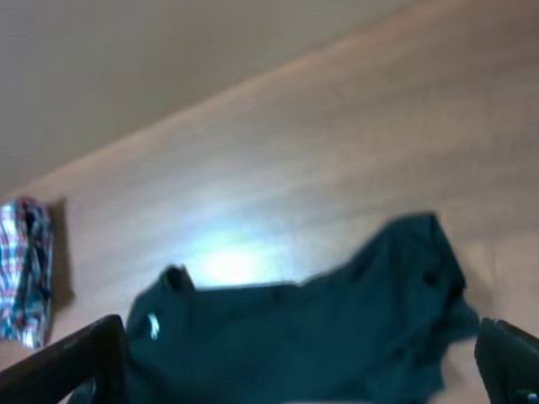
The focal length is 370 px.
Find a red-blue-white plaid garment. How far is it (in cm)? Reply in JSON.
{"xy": [2, 253], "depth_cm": 59.5}
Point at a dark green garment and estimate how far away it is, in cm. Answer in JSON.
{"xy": [339, 338], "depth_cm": 38.3}
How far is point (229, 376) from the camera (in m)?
0.42
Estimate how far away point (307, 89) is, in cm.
47.2
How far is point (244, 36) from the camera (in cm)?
43.2
